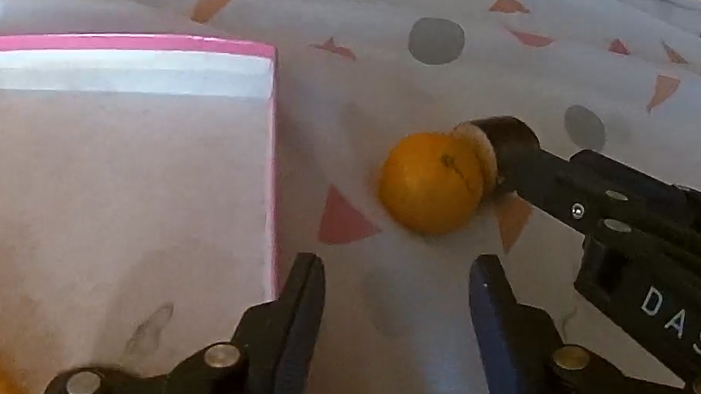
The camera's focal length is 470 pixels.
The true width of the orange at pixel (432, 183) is 4 centimetres.
